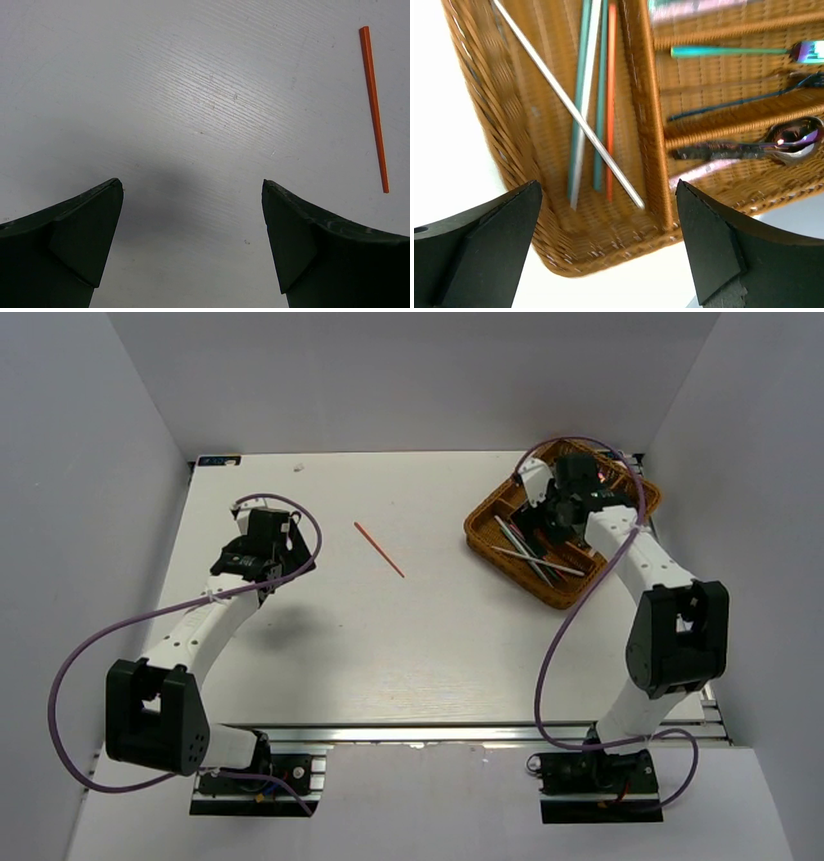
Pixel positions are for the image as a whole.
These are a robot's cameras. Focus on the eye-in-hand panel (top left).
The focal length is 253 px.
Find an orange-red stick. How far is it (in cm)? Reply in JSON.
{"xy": [373, 105], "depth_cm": 27.4}
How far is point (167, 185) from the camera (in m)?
0.265
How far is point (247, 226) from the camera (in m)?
0.279
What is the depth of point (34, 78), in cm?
24.2
